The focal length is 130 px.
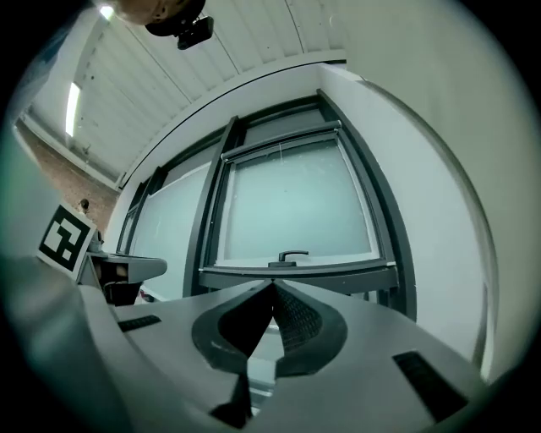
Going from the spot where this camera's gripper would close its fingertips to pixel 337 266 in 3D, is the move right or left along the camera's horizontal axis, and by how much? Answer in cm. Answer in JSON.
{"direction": "right", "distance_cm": 23.0}

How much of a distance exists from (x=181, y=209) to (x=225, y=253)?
65.5 centimetres

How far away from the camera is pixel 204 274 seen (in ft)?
1.828

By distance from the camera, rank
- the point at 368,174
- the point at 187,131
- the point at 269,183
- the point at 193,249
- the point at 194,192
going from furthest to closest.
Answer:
the point at 187,131 → the point at 194,192 → the point at 269,183 → the point at 193,249 → the point at 368,174

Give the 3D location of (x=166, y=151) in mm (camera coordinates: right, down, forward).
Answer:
(-1556, -963, 1441)

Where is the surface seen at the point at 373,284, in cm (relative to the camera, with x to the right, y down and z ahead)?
(33.2, 22.3, 32.8)

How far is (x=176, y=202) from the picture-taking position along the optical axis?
1038 millimetres

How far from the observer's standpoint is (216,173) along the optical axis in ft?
2.630

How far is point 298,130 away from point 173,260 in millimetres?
1219

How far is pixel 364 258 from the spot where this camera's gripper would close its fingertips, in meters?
0.492

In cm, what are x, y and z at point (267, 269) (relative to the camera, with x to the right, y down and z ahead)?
(-2.0, 20.8, 48.5)

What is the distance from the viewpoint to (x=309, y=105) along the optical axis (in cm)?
100.7

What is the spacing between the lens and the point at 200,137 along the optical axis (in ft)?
4.403

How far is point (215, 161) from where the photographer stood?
0.850 meters

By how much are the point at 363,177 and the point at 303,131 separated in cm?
45.7

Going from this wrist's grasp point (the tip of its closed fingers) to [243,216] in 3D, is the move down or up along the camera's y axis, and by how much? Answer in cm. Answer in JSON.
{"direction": "up", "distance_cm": 5.9}

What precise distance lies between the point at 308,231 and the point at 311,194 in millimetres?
191

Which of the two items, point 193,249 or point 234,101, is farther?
point 234,101

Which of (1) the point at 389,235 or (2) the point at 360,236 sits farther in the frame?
(2) the point at 360,236

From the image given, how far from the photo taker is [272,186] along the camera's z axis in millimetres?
720

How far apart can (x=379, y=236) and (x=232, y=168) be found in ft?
3.121

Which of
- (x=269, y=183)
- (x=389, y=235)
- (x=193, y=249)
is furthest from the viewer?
(x=269, y=183)

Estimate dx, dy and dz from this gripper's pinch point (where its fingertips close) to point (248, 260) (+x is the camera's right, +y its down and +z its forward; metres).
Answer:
(-0.107, 0.159, 0.487)

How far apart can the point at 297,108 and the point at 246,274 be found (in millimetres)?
1486

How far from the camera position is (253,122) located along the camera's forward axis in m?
1.184

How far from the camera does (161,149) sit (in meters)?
1.387

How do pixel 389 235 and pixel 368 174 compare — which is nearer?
pixel 389 235
